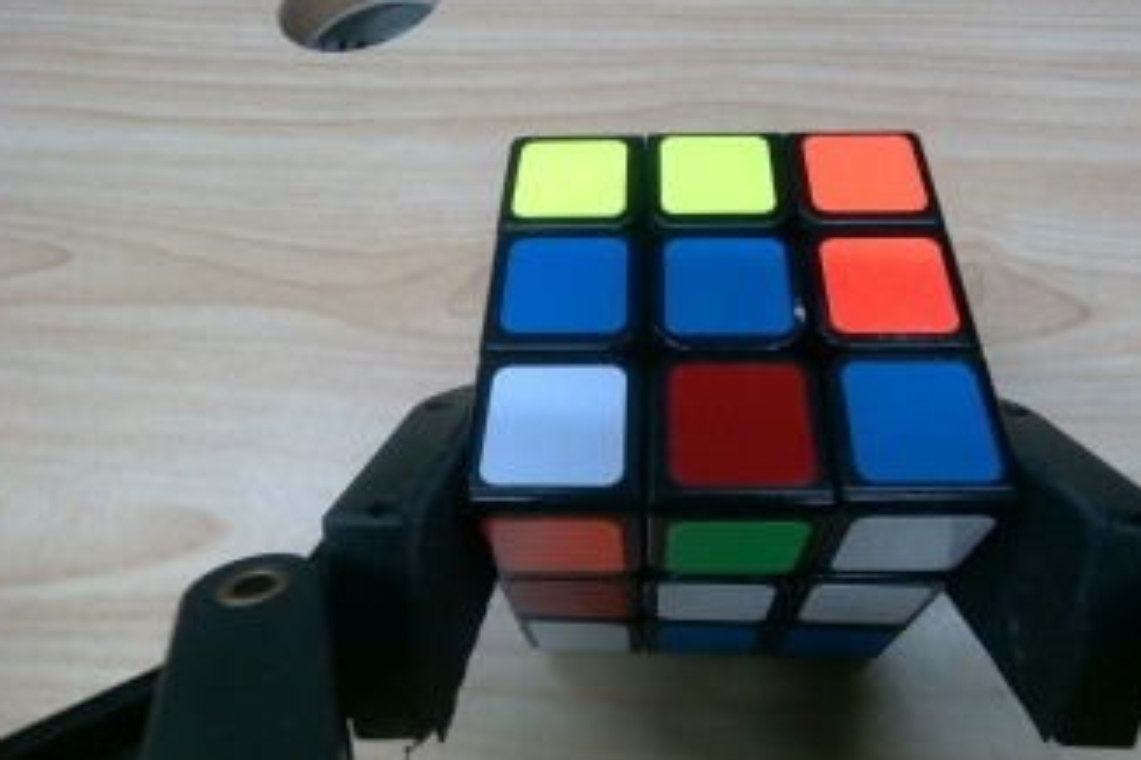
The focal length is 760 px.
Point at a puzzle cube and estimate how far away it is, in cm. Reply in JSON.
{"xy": [736, 309], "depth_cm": 7.9}
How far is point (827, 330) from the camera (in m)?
0.077
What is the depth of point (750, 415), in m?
0.073
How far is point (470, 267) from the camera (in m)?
0.169
